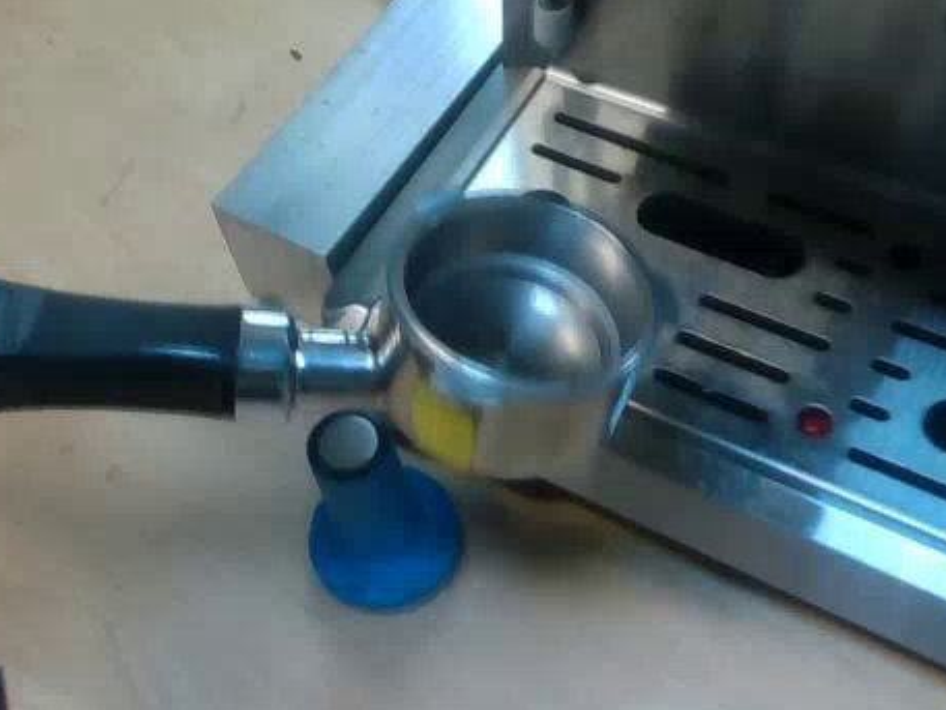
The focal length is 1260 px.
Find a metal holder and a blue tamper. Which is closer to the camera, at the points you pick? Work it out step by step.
Metal holder: at (522, 330), depth ≈ 30.2 cm
Blue tamper: at (381, 516), depth ≈ 38.2 cm
Comparison: 30.2 < 38.2
Closer to the camera: metal holder
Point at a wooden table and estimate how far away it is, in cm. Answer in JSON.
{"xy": [119, 609], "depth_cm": 42.3}
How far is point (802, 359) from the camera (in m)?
0.38
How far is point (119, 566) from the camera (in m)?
0.43
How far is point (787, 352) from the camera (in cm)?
37.9
